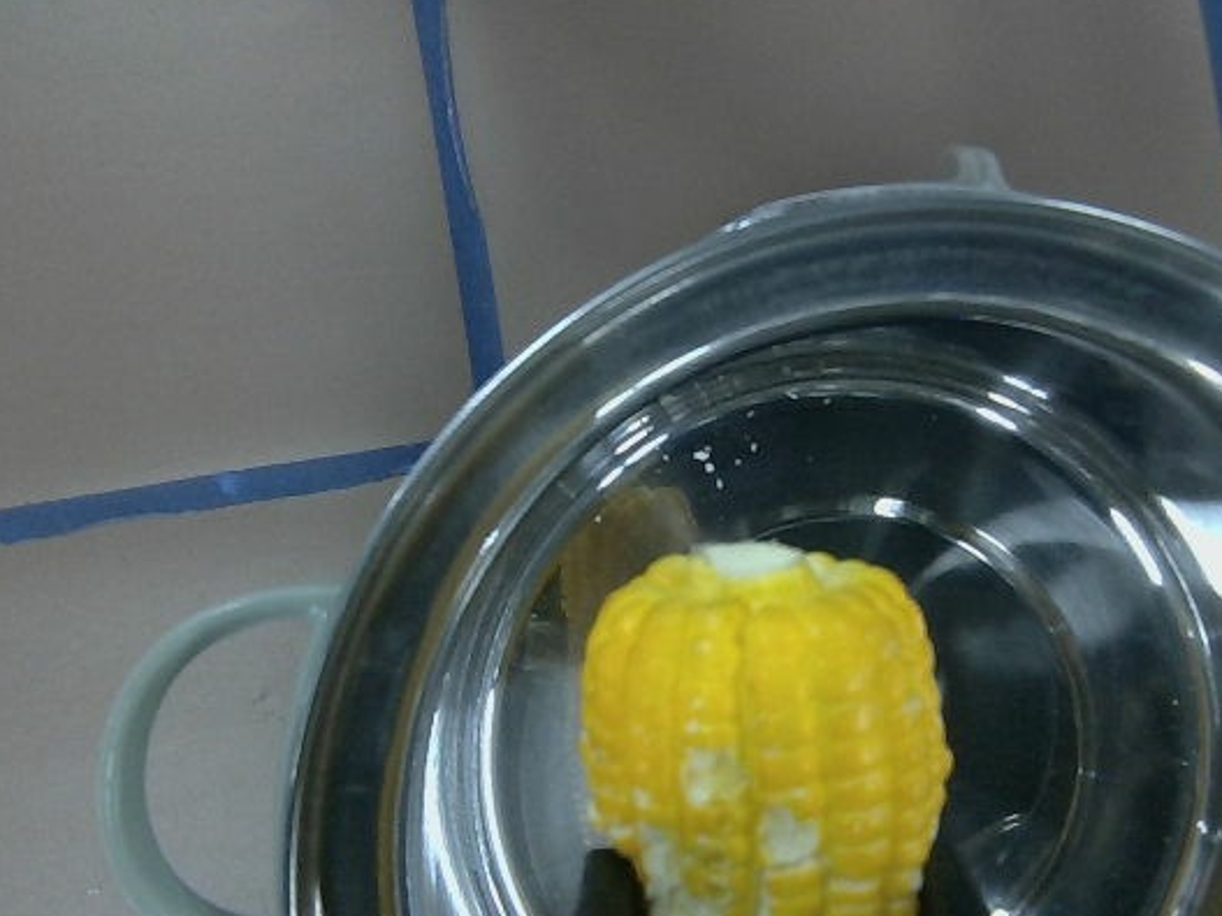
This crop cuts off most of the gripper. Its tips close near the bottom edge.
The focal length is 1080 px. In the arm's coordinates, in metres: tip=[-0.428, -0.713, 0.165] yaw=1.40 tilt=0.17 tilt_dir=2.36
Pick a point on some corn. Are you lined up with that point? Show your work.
Corn: at (761, 778)
Going straight down, the gripper lands at: (769, 914)
Gap right in the picture ≈ -0.004 m
Gap up in the picture ≈ 0.024 m
Picture right, in the arm's axes = (cos(yaw), sin(yaw)) = (cos(1.40), sin(1.40)) = (0.170, 0.985)
Picture up, in the arm's axes = (-sin(yaw), cos(yaw)) = (-0.985, 0.170)
Move = gap right * picture right + gap up * picture up = -0.004 * (0.170, 0.985) + 0.024 * (-0.985, 0.170) = (-0.024, 0.000) m
Goal = tip + move = (-0.428, -0.713) + (-0.024, 0.000) = (-0.452, -0.713) m
Distance to move = sqrt((-0.024)^2 + 0.000^2) = 0.024 m
Lined up (within 0.02 m)? 0.024 >= 0.02, so no
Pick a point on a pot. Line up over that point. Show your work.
Pot: at (376, 713)
Going straight down, the gripper lands at: (769, 914)
Gap right in the picture ≈ -0.064 m
Gap up in the picture ≈ 0.026 m
Picture right, in the arm's axes = (cos(yaw), sin(yaw)) = (cos(1.40), sin(1.40)) = (0.170, 0.985)
Picture up, in the arm's axes = (-sin(yaw), cos(yaw)) = (-0.985, 0.170)
Move = gap right * picture right + gap up * picture up = -0.064 * (0.170, 0.985) + 0.026 * (-0.985, 0.170) = (-0.036, -0.059) m
Goal = tip + move = (-0.428, -0.713) + (-0.036, -0.059) = (-0.464, -0.772) m
Distance to move = sqrt((-0.036)^2 + (-0.059)^2) = 0.069 m
Lined up already (within 0.02 m)? 0.069 >= 0.02, so no
